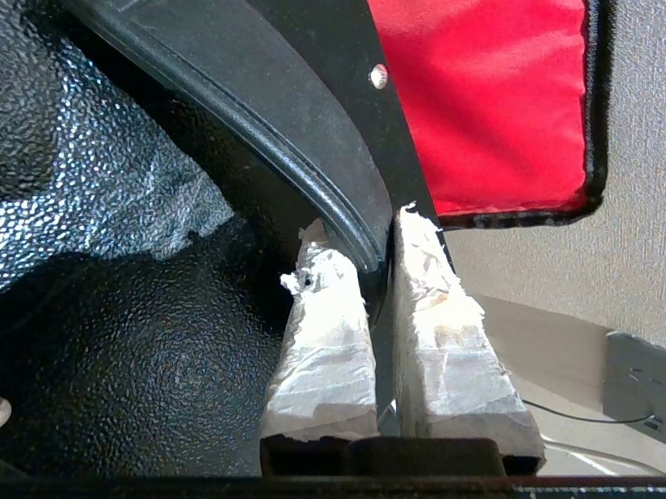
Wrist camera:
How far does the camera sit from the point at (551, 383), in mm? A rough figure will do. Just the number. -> 513
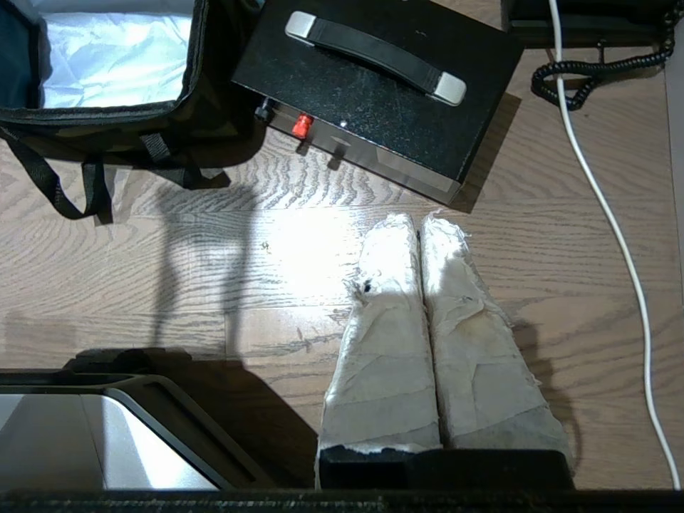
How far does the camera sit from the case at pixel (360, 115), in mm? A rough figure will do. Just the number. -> 486
